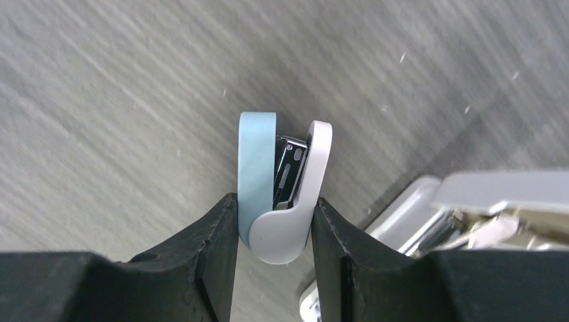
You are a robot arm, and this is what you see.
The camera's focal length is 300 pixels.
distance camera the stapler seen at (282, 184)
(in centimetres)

Approximately 13.0 centimetres.

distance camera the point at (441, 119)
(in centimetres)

Approximately 15.0 centimetres.

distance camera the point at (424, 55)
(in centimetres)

Approximately 14.2 centimetres.

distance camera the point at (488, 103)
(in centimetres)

Approximately 15.0 centimetres.

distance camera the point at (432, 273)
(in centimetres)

Approximately 3.4 centimetres.

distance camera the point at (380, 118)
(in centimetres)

Approximately 14.8 centimetres.

